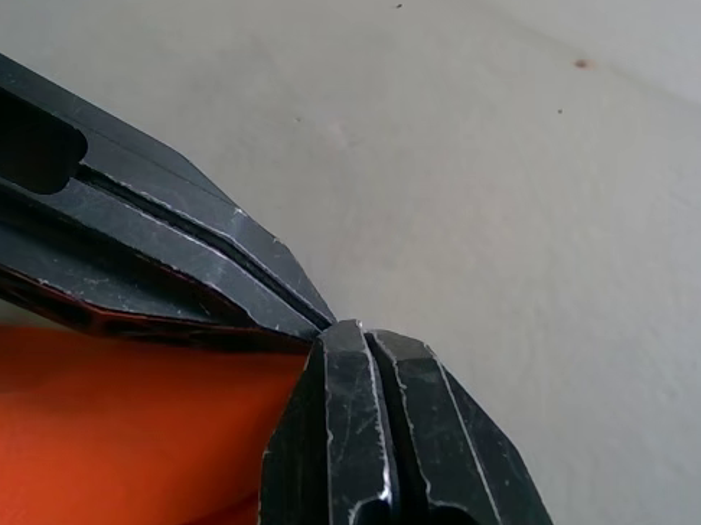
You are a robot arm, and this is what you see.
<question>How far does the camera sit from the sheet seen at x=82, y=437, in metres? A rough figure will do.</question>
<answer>About 0.09 m</answer>
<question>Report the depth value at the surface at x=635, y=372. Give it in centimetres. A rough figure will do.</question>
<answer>About 10 cm</answer>
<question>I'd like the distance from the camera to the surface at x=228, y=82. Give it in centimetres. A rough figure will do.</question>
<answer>About 14 cm</answer>
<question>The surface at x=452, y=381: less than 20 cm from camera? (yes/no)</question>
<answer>Yes</answer>
